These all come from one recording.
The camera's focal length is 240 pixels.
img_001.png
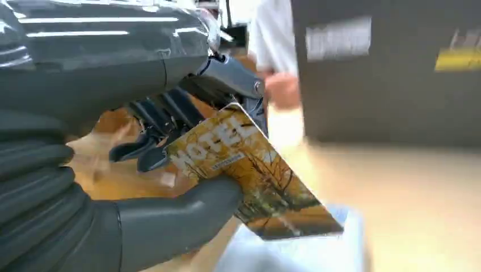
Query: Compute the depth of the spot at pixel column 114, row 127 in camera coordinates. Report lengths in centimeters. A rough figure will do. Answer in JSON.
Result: {"answer_cm": 32}
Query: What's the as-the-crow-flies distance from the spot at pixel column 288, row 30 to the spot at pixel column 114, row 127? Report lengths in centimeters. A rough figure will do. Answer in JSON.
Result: {"answer_cm": 69}
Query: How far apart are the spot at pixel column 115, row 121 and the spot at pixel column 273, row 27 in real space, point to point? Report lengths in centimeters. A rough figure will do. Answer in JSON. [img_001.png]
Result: {"answer_cm": 69}
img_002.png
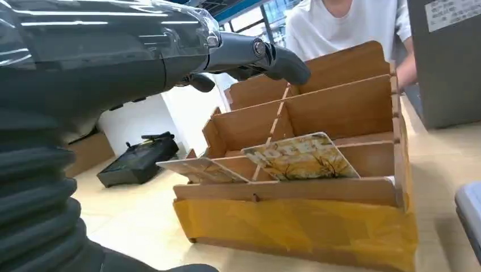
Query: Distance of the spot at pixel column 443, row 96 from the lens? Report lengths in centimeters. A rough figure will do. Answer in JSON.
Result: {"answer_cm": 29}
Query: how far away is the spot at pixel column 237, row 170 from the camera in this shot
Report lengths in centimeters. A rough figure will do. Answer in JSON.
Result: {"answer_cm": 23}
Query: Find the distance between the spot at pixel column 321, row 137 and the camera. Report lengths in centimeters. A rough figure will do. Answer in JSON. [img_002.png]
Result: {"answer_cm": 12}
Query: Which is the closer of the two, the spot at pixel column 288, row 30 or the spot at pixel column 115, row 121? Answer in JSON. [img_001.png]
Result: {"answer": "spot at pixel column 115, row 121"}
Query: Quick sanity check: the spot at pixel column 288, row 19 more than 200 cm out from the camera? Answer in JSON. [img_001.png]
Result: {"answer": false}
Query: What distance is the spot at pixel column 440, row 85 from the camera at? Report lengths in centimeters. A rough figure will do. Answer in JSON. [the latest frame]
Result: {"answer_cm": 28}
